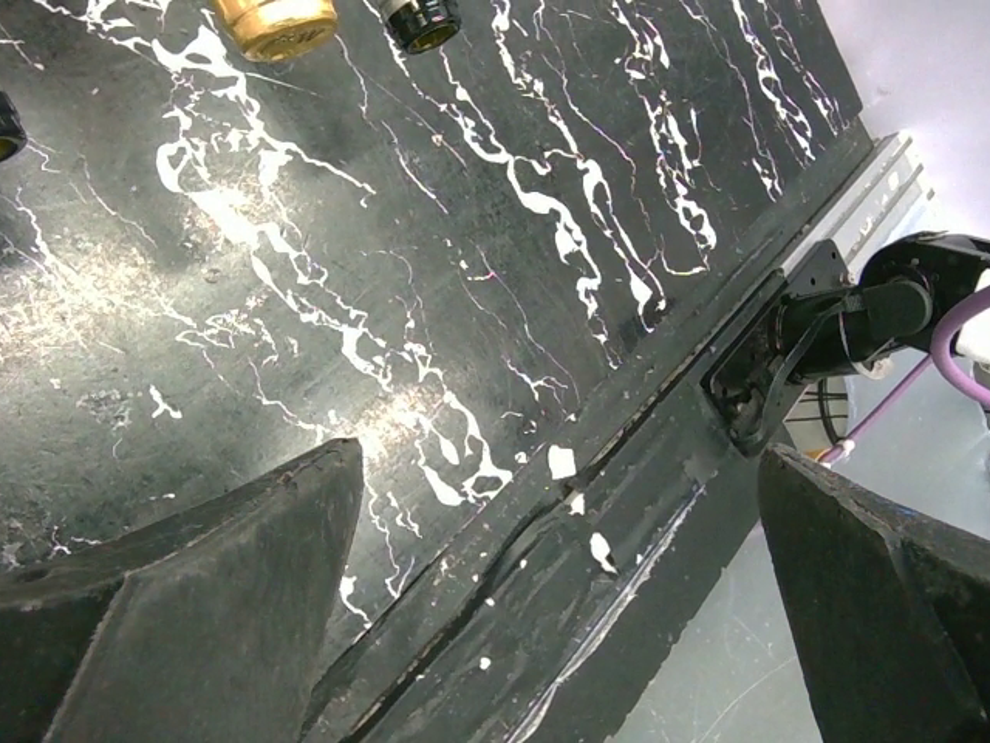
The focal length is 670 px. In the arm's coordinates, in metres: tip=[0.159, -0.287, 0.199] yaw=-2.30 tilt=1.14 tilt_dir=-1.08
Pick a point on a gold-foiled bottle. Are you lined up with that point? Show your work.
Gold-foiled bottle: at (273, 42)
Going straight down, the gripper lands at: (309, 465)
Offset right in the image ≈ -0.055 m
Offset up in the image ≈ 0.106 m
Image right, in the arm's axes = (cos(yaw), sin(yaw)) = (cos(-2.30), sin(-2.30)) = (-0.666, -0.746)
Image up, in the arm's axes = (-sin(yaw), cos(yaw)) = (0.746, -0.666)
Move = offset right · image right + offset up · image up = -0.055 · (-0.666, -0.746) + 0.106 · (0.746, -0.666) = (0.116, -0.030) m
New position = tip + move = (0.159, -0.287) + (0.116, -0.030) = (0.275, -0.317) m
Distance to move = √(0.116² + (-0.030)²) = 0.120 m
Lined up (within 0.02 m)? 0.120 ≥ 0.02, so no
